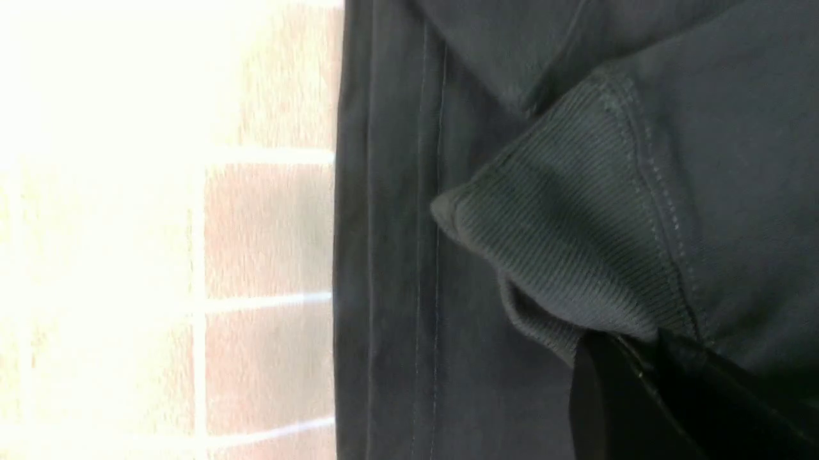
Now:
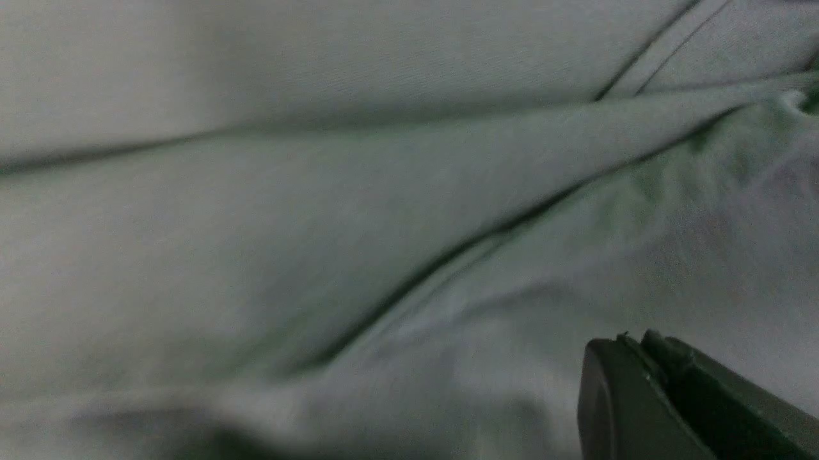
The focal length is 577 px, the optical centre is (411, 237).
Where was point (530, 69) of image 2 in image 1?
out of view
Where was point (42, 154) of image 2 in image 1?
out of view
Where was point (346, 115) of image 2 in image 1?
out of view
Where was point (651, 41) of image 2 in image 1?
out of view
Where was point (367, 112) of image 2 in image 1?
out of view
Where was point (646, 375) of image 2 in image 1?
on the gripper
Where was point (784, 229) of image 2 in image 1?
out of view
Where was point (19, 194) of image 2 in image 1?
out of view
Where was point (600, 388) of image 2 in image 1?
on the gripper
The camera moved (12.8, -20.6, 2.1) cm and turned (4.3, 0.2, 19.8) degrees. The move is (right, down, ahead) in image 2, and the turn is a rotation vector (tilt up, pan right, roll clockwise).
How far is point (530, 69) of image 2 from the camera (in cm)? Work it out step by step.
Same point in image 1: out of view, so can't triangulate
Estimated depth: about 16.6 cm
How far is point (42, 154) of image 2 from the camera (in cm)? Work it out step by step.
Same point in image 1: out of view, so can't triangulate
Estimated depth: about 13.4 cm
